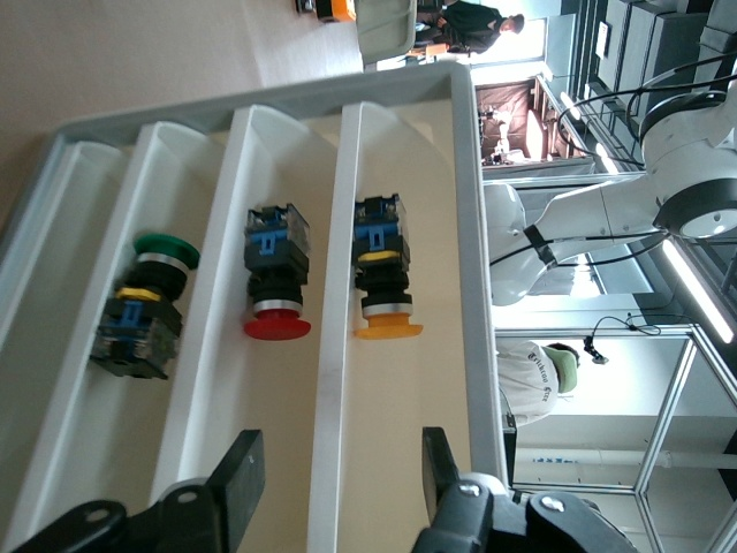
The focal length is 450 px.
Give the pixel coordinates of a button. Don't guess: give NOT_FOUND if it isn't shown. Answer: x=384, y=277
